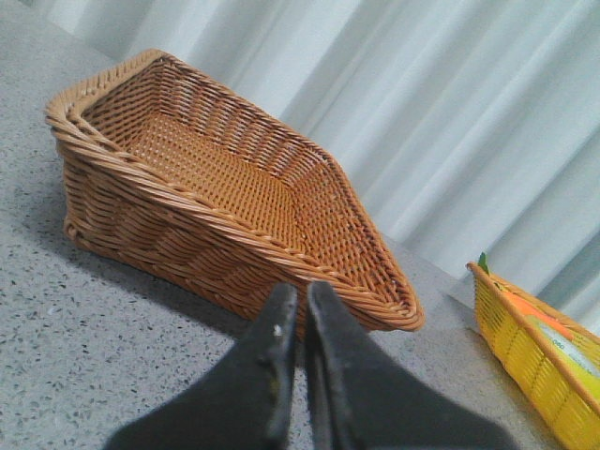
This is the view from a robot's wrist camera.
(1) How far do I need to slide sideways to line up with the brown wicker basket at (216, 216)?
a: right 3.8 centimeters
b: left 3.8 centimeters
Solution: b: left 3.8 centimeters
(2) How far forward must the end effector still travel before its fingertips come level with the brown wicker basket at (216, 216)?
a: 5.2 centimeters
b: 10.8 centimeters
Solution: b: 10.8 centimeters
